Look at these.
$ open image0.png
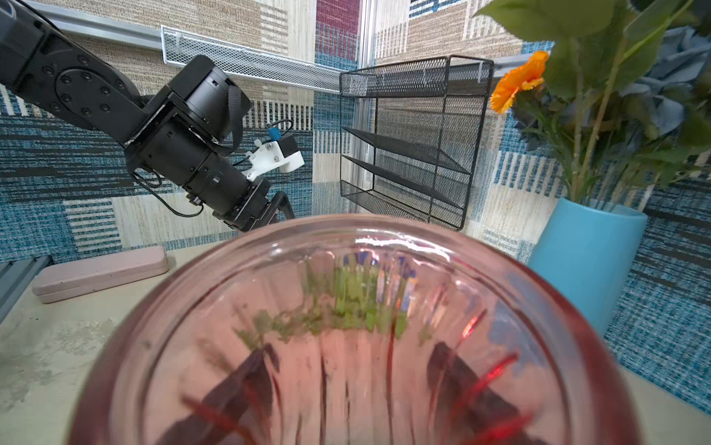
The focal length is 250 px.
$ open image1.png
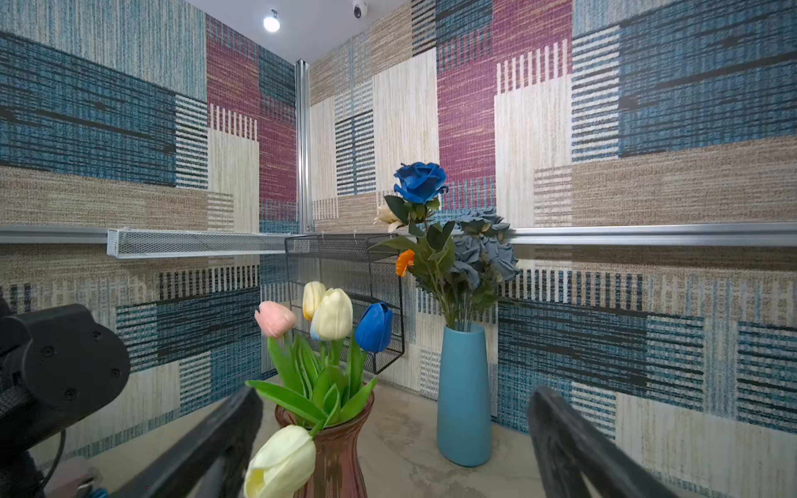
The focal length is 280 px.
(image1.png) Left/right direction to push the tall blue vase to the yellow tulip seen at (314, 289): left.
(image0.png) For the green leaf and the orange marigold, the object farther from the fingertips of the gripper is the orange marigold.
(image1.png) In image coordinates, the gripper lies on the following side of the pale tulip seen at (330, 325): right.
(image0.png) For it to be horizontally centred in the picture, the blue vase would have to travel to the left.
